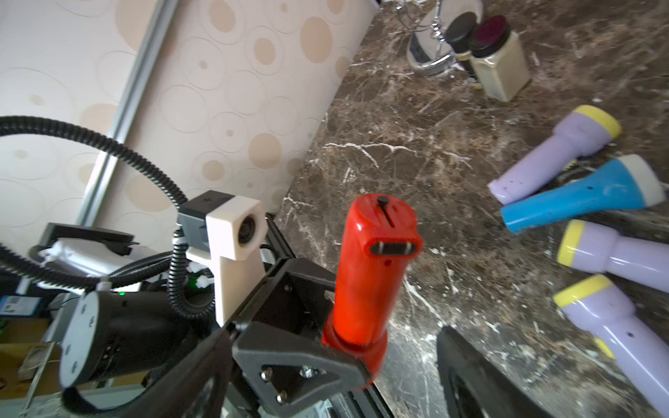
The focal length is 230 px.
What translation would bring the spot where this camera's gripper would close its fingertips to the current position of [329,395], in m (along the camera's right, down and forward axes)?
(-0.003, 0.058, 0.050)

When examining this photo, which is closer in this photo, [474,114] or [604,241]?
[604,241]

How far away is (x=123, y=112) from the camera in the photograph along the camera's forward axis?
0.51 m

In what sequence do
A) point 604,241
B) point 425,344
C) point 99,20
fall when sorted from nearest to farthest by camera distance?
point 604,241 < point 425,344 < point 99,20

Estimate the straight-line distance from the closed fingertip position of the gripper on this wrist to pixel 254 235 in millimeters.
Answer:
95

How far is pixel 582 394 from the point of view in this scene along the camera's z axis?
0.732ft

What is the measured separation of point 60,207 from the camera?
0.54m

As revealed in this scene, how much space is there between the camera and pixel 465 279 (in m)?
0.32

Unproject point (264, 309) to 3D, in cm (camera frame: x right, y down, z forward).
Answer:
(-5.1, 7.1, 17.4)

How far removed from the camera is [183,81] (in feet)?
1.83

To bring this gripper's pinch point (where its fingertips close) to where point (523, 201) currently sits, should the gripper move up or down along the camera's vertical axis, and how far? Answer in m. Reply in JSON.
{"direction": "up", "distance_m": 0.058}

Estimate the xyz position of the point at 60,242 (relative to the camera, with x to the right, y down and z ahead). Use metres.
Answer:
(-0.320, 0.039, 0.274)

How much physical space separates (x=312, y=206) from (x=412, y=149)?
0.29m

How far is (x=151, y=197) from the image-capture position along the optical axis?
2.029 feet

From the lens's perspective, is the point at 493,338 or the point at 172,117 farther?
the point at 172,117

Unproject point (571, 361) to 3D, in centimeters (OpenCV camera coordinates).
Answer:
(23.8, 14.3, 23.3)

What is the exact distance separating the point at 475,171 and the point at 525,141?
0.07m

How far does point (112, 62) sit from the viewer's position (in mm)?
486

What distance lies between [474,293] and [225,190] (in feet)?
2.19

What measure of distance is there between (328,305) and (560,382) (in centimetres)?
25.1

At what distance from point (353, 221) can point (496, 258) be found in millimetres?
283

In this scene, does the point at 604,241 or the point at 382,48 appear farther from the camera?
the point at 382,48

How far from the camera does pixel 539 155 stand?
271 mm

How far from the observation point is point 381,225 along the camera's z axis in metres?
0.11

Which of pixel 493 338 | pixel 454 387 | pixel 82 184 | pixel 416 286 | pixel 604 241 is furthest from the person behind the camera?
pixel 82 184

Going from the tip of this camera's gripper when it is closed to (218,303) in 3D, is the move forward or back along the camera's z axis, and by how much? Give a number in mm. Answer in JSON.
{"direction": "forward", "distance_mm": 71}

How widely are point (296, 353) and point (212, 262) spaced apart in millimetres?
77
